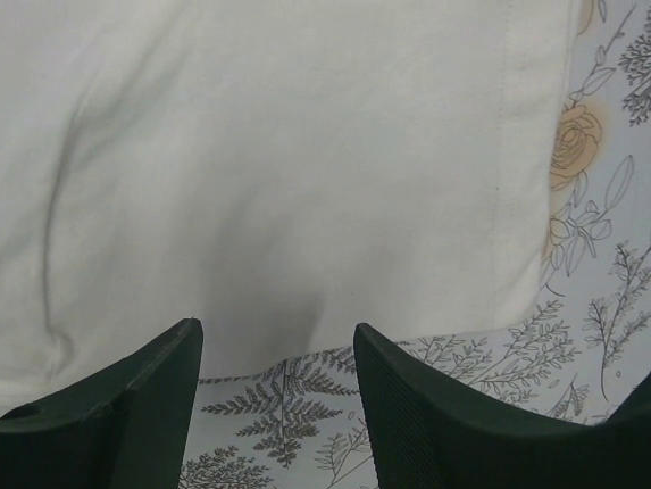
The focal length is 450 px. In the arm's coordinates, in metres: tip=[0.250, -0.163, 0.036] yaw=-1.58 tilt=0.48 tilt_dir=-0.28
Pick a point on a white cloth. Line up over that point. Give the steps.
White cloth: pixel (258, 167)
Spot straight below the gripper: (266, 299)
Error right in the picture ≈ -0.002 m
Error up in the picture ≈ 0.050 m
Picture right, in the arm's axes = (cos(yaw), sin(yaw)) = (cos(-1.58), sin(-1.58)) = (-0.009, -1.000)
Picture up, in the arm's axes = (-sin(yaw), cos(yaw)) = (1.000, -0.009)
Move = error right × picture right + error up × picture up = -0.002 × (-0.009, -1.000) + 0.050 × (1.000, -0.009) = (0.050, 0.002) m
New position = tip + move = (0.250, -0.163) + (0.050, 0.002) = (0.300, -0.161) m
Length of the move = √(0.050² + 0.002²) = 0.050 m
Lined up before the move (within 0.02 m)? 0.050 ≥ 0.02, so no
